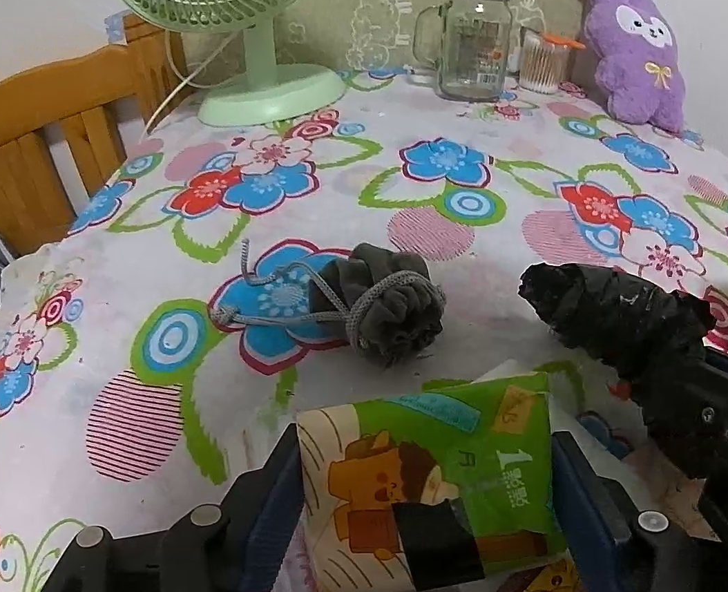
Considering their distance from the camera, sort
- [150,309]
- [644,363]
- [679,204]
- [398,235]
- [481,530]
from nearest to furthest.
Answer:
[481,530] → [644,363] → [150,309] → [398,235] → [679,204]

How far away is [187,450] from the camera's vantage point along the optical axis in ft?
0.536

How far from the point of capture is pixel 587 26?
0.410 m

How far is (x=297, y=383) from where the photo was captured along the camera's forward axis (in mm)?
184

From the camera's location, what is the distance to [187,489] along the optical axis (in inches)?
5.95

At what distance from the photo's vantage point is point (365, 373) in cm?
18.6

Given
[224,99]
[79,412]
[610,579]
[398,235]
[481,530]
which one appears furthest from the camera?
[224,99]

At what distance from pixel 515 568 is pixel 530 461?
0.094ft

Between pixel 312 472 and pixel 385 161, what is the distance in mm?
268

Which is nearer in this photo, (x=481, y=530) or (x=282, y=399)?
(x=481, y=530)

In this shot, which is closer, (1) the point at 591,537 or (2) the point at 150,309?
(1) the point at 591,537

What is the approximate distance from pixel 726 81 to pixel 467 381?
75.3 cm

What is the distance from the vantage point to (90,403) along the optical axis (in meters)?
0.180

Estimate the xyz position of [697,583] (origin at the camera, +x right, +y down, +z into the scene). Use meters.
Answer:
(0.053, 0.048, 0.041)

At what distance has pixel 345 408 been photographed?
108mm

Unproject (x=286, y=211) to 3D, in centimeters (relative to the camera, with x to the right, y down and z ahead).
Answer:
(-5.3, -5.7, 28.0)

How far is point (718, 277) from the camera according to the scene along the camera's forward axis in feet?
0.716

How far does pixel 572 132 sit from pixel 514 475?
15.34 inches

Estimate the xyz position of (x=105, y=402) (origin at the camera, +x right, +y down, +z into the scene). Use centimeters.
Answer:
(-13.2, 5.0, 18.1)

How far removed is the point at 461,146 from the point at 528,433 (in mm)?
289

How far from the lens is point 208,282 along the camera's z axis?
23.5cm

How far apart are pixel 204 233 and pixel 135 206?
0.095 m

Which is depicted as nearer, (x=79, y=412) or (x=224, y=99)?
(x=79, y=412)
